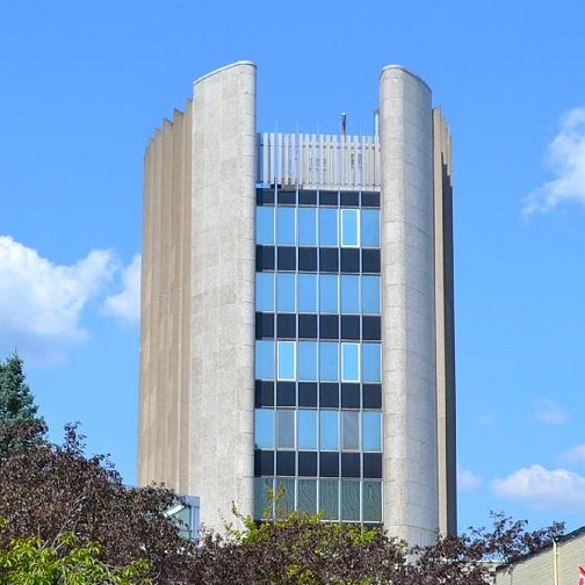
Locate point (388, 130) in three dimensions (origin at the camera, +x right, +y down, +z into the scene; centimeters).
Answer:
(456, -776, 8041)

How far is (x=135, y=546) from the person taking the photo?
4227 cm

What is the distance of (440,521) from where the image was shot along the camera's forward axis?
79.1m

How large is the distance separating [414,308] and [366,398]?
4.93 meters

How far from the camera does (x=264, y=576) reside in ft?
148

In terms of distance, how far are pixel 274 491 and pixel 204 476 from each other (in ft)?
39.4

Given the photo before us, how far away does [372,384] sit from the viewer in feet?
256

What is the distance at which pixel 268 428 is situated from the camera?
7721cm

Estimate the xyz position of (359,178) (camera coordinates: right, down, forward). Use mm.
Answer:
(3189, -5501, 80543)

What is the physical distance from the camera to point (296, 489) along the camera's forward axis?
251 ft

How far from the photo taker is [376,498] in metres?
77.0

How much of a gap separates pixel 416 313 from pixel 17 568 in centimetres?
5683

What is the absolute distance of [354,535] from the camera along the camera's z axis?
164 ft

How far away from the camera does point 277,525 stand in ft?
165

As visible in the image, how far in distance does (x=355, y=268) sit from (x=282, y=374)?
20.6 feet

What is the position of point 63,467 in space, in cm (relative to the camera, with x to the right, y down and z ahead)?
(-621, 474, 4422)

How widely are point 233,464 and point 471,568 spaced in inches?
1173

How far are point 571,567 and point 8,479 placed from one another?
15.2m
